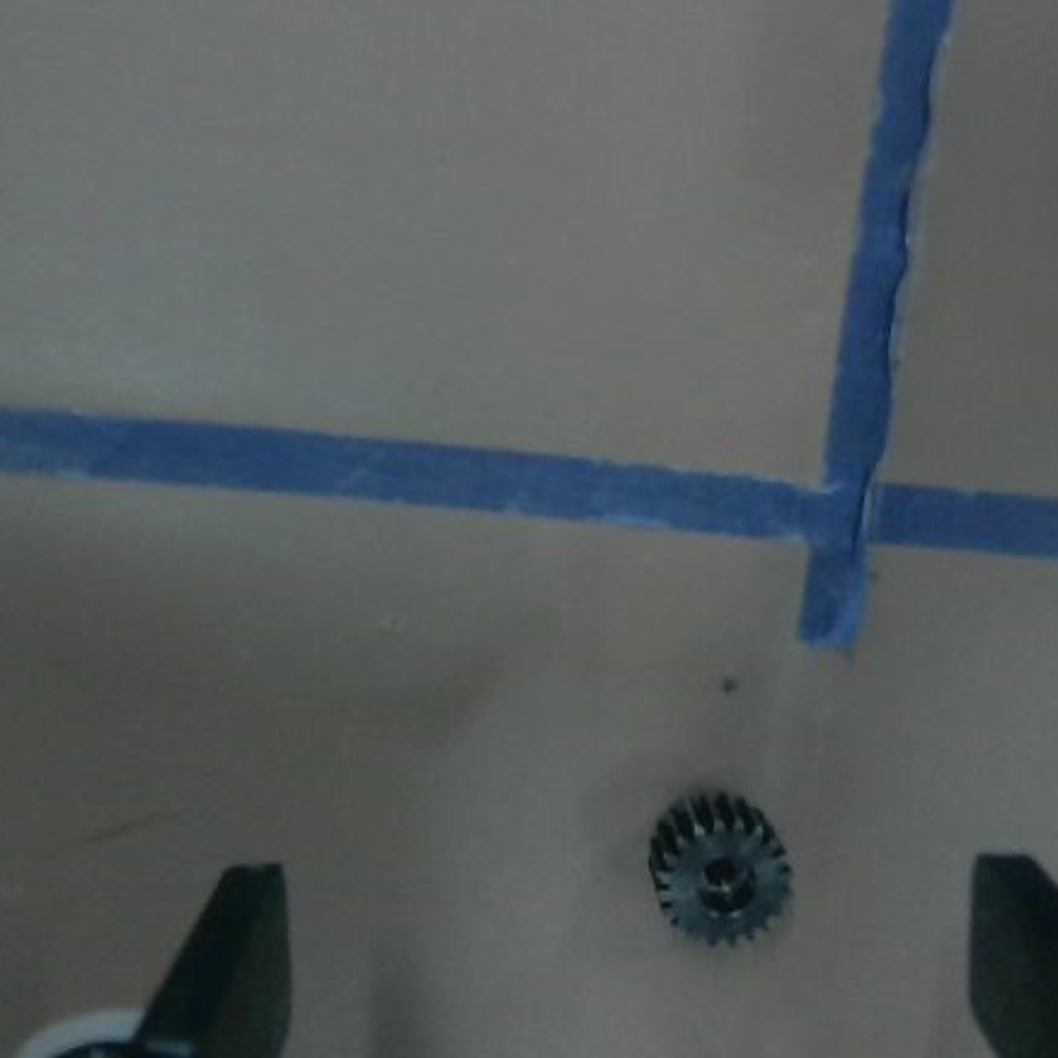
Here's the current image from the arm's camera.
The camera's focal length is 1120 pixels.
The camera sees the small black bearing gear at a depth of 7 inches.
